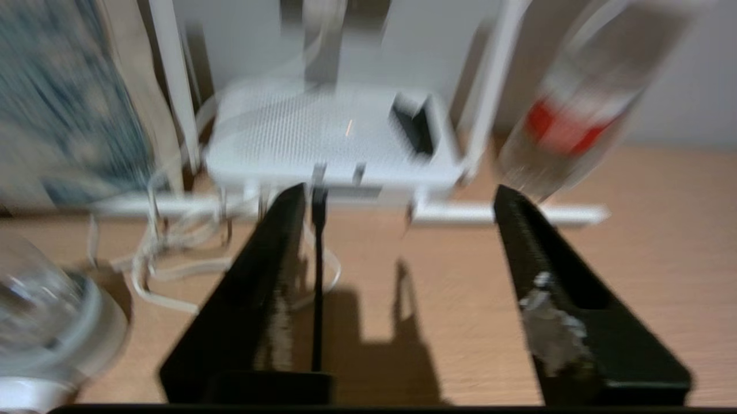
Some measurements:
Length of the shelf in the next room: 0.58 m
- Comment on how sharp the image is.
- The image is blurry and out of focus overall.
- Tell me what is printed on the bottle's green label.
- The bottle's label is red and white, not green, and it is too blurry to read.
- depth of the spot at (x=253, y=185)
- Approx. 296 mm.
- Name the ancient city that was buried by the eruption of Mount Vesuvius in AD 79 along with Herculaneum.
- Pompeii was buried along with Herculaneum.
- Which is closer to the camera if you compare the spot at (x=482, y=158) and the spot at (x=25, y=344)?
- The spot at (x=25, y=344).
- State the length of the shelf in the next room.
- The shelf in the next room is 0.58 m long.
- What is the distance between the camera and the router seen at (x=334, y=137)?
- Approx. 336 mm.
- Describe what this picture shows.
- A gripper's two dark jaws reach over a wooden surface toward a white, box-like device with a perforated face, with tangled white cables to its left and a clear bottle with a red label to its right.
